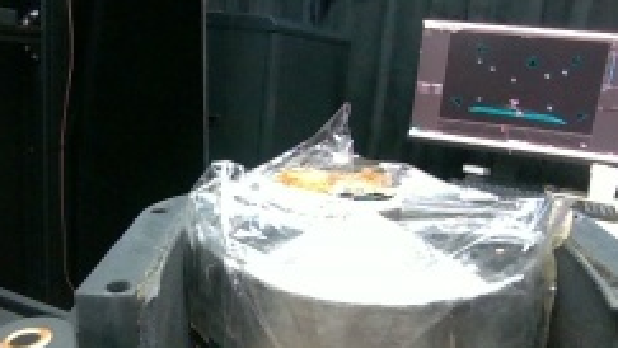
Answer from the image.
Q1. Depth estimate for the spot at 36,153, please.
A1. 136 centimeters

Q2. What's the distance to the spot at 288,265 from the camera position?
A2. 8 centimeters

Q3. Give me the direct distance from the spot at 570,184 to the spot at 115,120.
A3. 139 centimeters

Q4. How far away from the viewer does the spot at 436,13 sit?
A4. 200 centimeters

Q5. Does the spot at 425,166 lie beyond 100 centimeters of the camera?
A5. yes

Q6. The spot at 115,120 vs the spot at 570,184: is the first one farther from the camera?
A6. no

